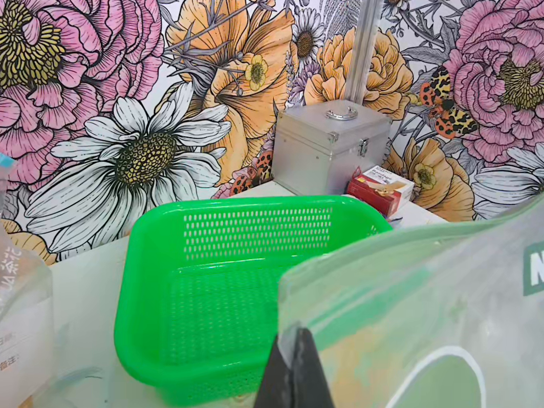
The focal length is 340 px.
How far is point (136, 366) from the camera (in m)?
0.31
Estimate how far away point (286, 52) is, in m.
0.73
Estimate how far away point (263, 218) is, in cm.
55.5
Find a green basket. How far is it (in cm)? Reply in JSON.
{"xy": [210, 257], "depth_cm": 54.3}
